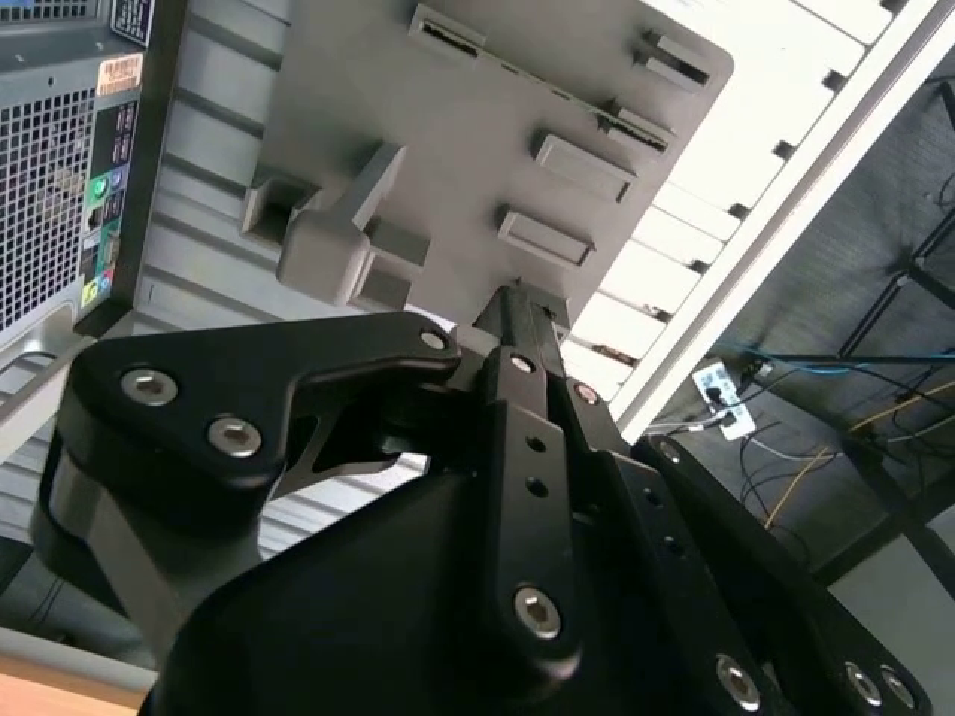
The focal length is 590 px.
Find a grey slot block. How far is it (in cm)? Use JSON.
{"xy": [572, 163], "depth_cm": 32.4}
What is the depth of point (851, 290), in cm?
126.6
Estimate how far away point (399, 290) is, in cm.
36.4
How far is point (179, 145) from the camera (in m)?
0.343
